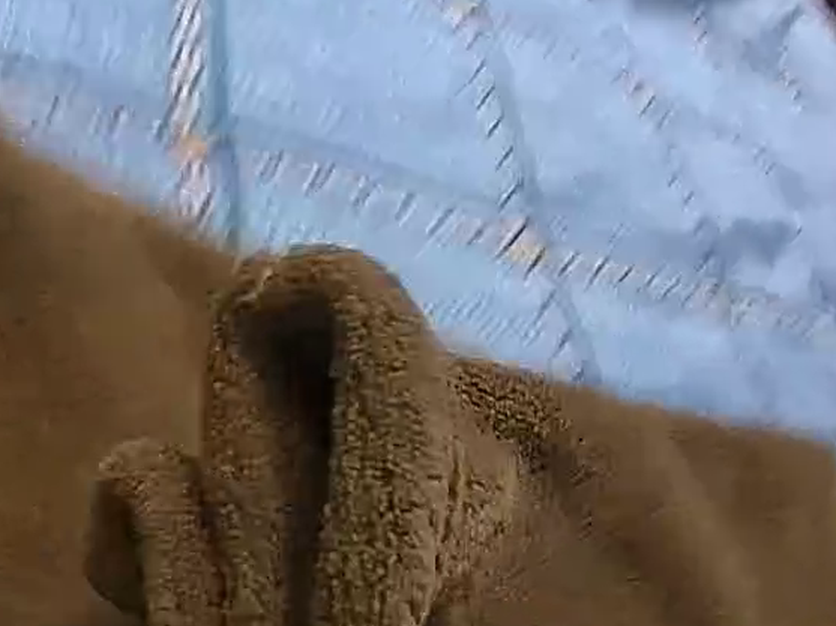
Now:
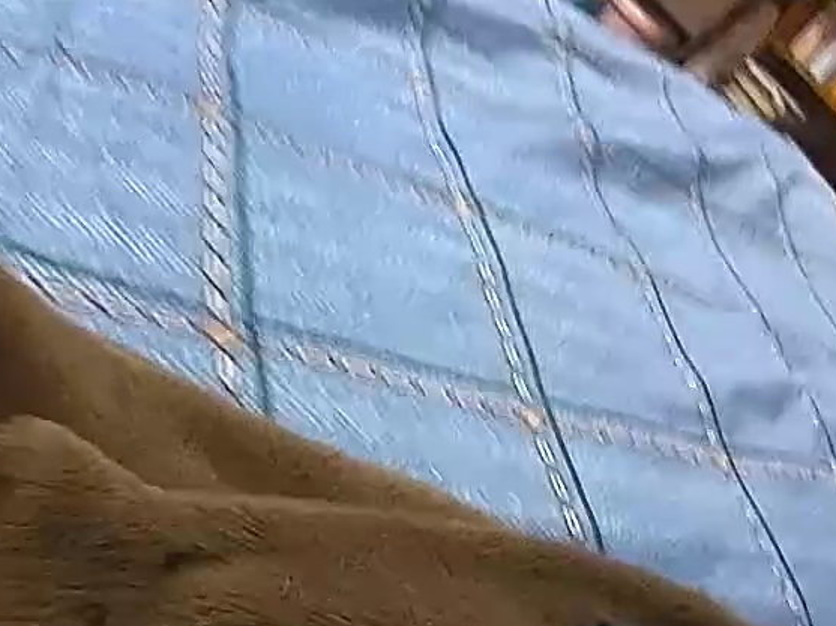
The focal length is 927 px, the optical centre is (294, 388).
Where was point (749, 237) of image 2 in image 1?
[751, 66]
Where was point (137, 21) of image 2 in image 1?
out of view
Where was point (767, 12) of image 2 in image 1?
out of view
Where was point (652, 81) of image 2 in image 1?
out of view
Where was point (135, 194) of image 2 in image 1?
out of view
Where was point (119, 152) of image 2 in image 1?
out of view
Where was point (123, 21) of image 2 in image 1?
out of view
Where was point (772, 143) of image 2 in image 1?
out of view
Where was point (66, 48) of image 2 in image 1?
out of view
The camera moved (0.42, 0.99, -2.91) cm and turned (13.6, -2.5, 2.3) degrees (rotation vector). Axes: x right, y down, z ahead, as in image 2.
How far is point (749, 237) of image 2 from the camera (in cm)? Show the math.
In image 1: (751, 66)
Lens distortion: too large to triangulate
Estimated depth ≈ 65.1 cm
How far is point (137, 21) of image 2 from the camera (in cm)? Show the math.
In image 1: out of view, so can't triangulate
Estimated depth ≈ 38.9 cm
